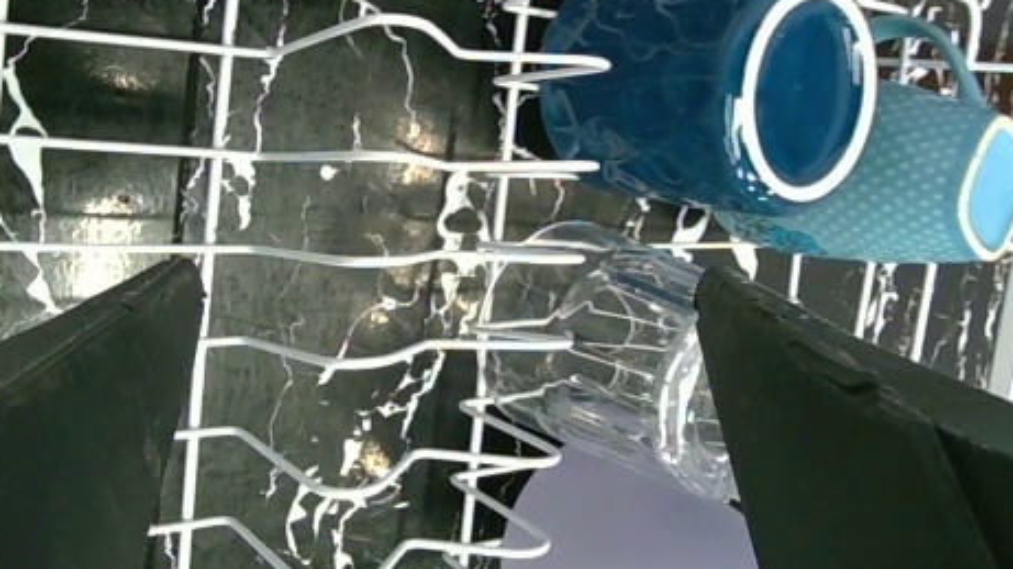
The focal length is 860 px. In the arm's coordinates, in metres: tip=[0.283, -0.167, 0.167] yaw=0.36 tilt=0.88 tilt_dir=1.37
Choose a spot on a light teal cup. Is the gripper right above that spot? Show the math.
Light teal cup: pixel (934, 192)
Spot straight below the gripper: (195, 163)
Gap right in the image ≈ 0.229 m
Gap up in the image ≈ -0.011 m
Image right, in the arm's axes = (cos(yaw), sin(yaw)) = (cos(0.36), sin(0.36)) = (0.936, 0.352)
Image up, in the arm's axes = (-sin(yaw), cos(yaw)) = (-0.352, 0.936)
Move = gap right · image right + gap up · image up = 0.229 · (0.936, 0.352) + (-0.011) · (-0.352, 0.936) = (0.218, 0.070) m
Target = tip + move = (0.283, -0.167) + (0.218, 0.070) = (0.501, -0.097) m
Distance to move = √(0.218² + 0.070²) = 0.229 m
Lined up (within 0.02 m)? 0.229 ≥ 0.02, so no
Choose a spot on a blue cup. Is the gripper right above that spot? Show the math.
Blue cup: pixel (735, 95)
Spot straight below the gripper: (195, 163)
Gap right in the image ≈ 0.130 m
Gap up in the image ≈ 0.026 m
Image right, in the arm's axes = (cos(yaw), sin(yaw)) = (cos(0.36), sin(0.36)) = (0.936, 0.352)
Image up, in the arm's axes = (-sin(yaw), cos(yaw)) = (-0.352, 0.936)
Move = gap right · image right + gap up · image up = 0.130 · (0.936, 0.352) + 0.026 · (-0.352, 0.936) = (0.113, 0.070) m
Target = tip + move = (0.283, -0.167) + (0.113, 0.070) = (0.396, -0.097) m
Distance to move = √(0.113² + 0.070²) = 0.133 m
Lined up (within 0.02 m)? 0.133 ≥ 0.02, so no
